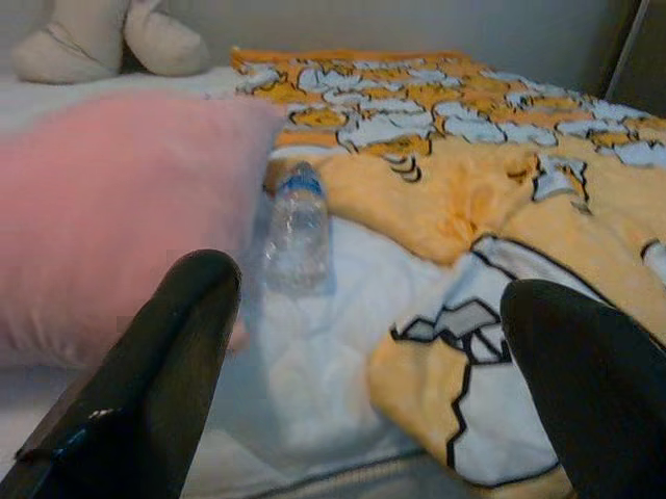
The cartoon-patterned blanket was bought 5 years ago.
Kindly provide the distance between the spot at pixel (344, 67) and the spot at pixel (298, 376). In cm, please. around 105.8 centimetres
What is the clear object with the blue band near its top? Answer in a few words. A plastic water bottle
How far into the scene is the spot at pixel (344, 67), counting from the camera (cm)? around 119.1 centimetres
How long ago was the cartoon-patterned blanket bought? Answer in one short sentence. The blanket was bought 5 years ago.
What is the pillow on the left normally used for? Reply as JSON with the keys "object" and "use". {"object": "pillow", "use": "supporting the head while resting or sleeping"}
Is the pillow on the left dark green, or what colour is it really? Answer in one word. Pink
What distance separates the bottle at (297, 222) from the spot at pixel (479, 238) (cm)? around 18.5 centimetres
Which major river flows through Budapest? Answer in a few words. The Danube
